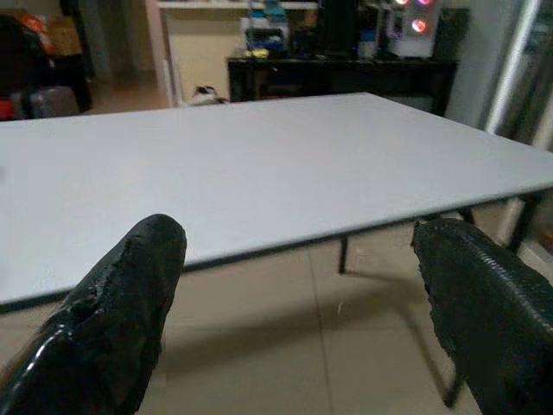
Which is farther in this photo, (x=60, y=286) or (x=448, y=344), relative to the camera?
(x=60, y=286)

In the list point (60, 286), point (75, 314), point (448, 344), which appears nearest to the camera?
point (75, 314)

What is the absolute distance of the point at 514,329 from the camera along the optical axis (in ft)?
0.21

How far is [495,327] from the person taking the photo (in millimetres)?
69

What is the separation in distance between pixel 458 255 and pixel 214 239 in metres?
0.32

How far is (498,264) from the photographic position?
0.233 ft

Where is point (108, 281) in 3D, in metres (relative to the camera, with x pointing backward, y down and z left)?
(-0.066, 0.014, 0.031)

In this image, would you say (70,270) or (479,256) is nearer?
(479,256)

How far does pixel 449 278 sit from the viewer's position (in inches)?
3.25

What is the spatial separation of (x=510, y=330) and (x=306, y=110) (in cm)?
86.4

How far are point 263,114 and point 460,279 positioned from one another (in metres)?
0.82

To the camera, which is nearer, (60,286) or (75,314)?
(75,314)

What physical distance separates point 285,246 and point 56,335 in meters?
0.32

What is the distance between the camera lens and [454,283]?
81 millimetres

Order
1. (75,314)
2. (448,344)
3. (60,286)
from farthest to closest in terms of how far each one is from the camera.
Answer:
1. (60,286)
2. (448,344)
3. (75,314)

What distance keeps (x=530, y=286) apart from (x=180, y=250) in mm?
82

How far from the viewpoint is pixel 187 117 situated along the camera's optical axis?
85.2 cm

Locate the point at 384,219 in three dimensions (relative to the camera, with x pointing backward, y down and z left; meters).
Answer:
(-0.417, 0.018, -0.131)

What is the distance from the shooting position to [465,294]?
0.08m

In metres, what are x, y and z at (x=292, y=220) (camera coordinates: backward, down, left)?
(-0.418, 0.019, -0.022)

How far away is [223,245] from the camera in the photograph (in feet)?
1.22

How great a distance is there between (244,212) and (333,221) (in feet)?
0.36

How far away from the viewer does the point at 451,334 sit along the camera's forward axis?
0.275ft
